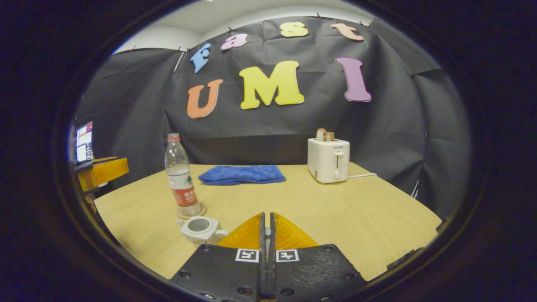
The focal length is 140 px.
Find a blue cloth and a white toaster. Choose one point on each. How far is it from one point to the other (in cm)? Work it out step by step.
Blue cloth: at (224, 175), depth ≈ 50.1 cm
White toaster: at (327, 152), depth ≈ 40.7 cm
Gap across the image ≈ 36.0 cm
Depth gap = 50.1 - 40.7 = 9.4 cm
Straight-line distance = √(gap across the image² + depth gap²) = √(36.0² + 9.4²) = 37.2 cm
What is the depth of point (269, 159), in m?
0.726
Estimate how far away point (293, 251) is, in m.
0.069
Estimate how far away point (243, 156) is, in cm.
75.9
